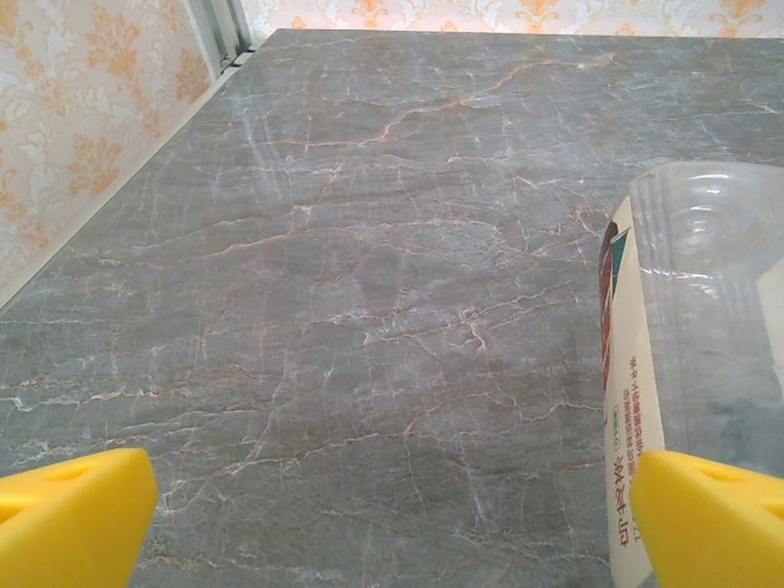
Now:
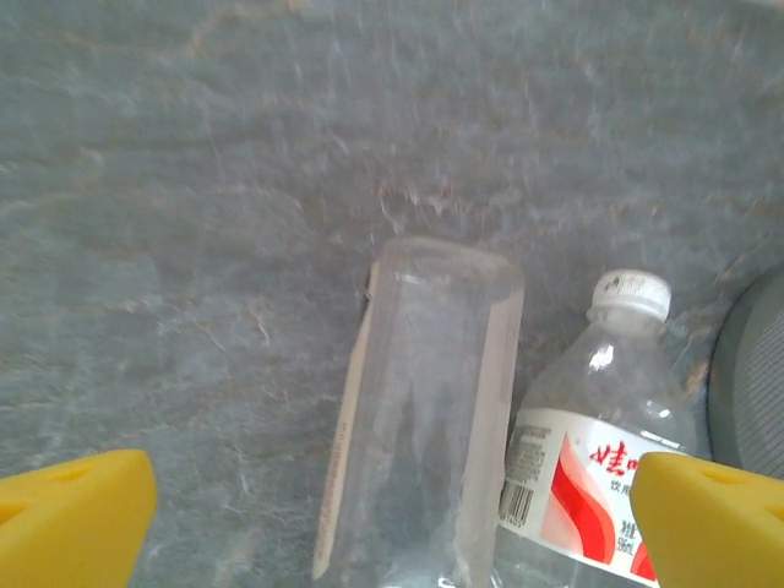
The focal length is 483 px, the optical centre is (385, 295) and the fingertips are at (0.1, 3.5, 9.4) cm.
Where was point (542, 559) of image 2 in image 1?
out of view
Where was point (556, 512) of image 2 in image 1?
out of view
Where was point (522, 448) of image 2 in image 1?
out of view
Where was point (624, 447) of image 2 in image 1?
out of view
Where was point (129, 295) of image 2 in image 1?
[335, 311]
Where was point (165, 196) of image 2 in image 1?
[365, 231]
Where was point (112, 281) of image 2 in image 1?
[319, 299]
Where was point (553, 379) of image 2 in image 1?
out of view
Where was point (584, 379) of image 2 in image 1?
out of view
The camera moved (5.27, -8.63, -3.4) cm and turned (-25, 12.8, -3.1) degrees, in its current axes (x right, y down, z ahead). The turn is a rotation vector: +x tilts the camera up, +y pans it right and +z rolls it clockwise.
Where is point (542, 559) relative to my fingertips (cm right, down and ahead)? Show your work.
Match in image 1: out of view, so can't triangulate
Estimated depth ≈ 18.0 cm
Right of the camera ≈ 5.9 cm
Down from the camera ≈ 10.0 cm
Offset = (right, down, depth) - fingertips = (5.9, 10.0, 18.0) - (0.1, 3.5, 9.4) = (5.8, 6.5, 8.6) cm
Is that point where the fingertips would close? no
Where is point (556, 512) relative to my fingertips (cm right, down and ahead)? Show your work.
Match in image 1: out of view, so can't triangulate
Estimated depth ≈ 17.5 cm
Right of the camera = (x - centre x) * depth / focal length = (556 - 385) * 17.5 / 483 = 6.2 cm
Down from the camera = (y - centre y) * depth / focal length = (512 - 295) * 17.5 / 483 = 7.9 cm
Offset = (right, down, depth) - fingertips = (6.2, 7.9, 17.5) - (0.1, 3.5, 9.4) = (6.1, 4.4, 8.1) cm
Is that point where the fingertips would close? no
